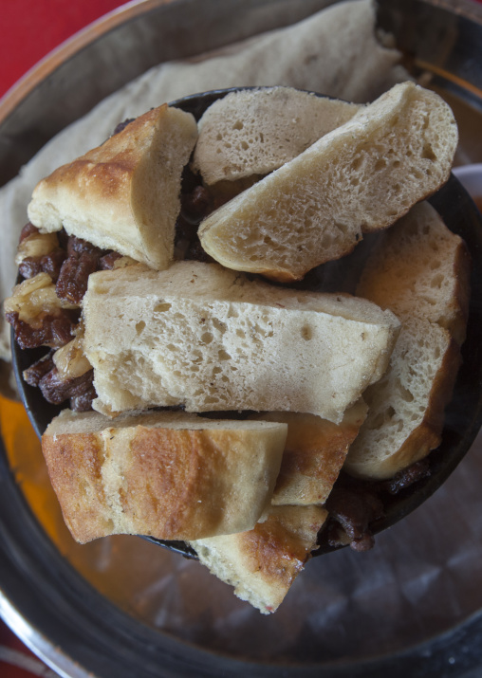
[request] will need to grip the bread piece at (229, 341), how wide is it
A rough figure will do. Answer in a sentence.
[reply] I'd put it at 0.05 m.
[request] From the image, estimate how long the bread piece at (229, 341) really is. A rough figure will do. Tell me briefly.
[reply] 0.10 m end to end.
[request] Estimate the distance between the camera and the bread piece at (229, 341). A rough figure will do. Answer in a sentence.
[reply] It's about 0.24 m away.
